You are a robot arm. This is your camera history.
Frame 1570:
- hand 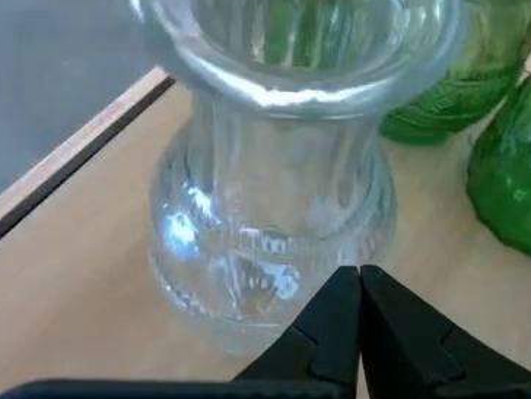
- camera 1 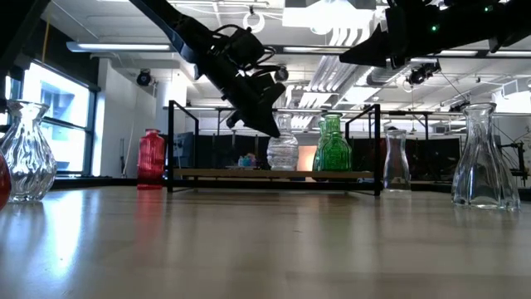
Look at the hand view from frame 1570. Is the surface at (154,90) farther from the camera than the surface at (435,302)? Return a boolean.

True

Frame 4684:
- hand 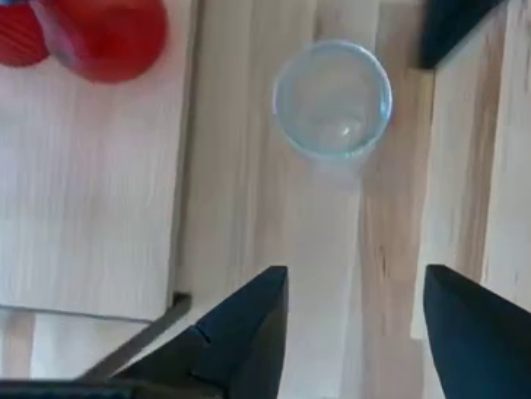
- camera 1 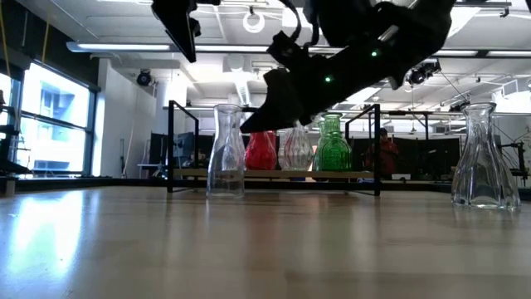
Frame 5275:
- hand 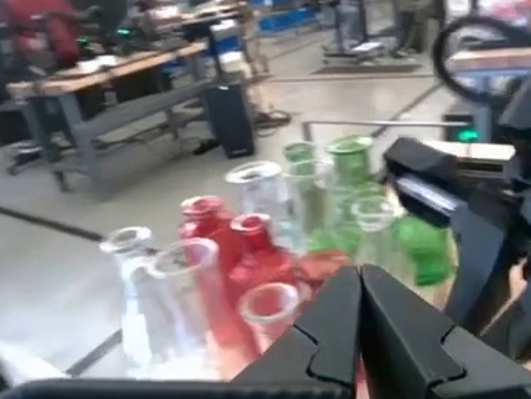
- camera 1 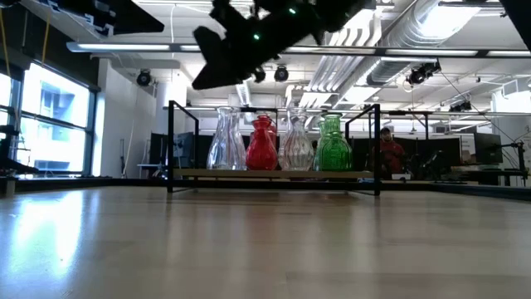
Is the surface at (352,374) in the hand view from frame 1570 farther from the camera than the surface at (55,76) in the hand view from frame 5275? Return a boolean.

False

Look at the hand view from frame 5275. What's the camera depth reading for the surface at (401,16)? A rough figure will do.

Approx. 5232 mm

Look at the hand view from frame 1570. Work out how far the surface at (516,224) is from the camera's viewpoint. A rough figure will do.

Approx. 181 mm

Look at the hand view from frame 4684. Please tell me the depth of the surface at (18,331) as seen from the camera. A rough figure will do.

Approx. 358 mm

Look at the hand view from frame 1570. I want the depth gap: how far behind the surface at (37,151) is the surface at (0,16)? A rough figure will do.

Approx. 220 mm

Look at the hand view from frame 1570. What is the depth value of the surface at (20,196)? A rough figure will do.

Approx. 200 mm

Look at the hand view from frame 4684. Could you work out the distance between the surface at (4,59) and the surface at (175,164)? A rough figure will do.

Approx. 116 mm

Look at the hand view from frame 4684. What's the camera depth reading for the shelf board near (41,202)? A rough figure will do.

Approx. 307 mm

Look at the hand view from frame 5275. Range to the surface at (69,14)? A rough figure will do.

Approx. 3683 mm

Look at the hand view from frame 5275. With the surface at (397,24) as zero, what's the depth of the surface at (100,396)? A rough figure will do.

Approx. -5285 mm

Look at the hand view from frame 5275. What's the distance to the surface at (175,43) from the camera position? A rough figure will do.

Approx. 4272 mm

